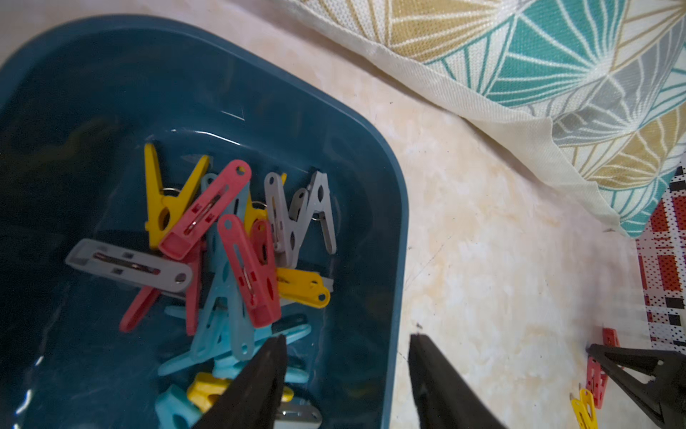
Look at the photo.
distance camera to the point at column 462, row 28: 13 cm
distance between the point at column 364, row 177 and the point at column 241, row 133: 8 cm
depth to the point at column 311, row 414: 15 cm
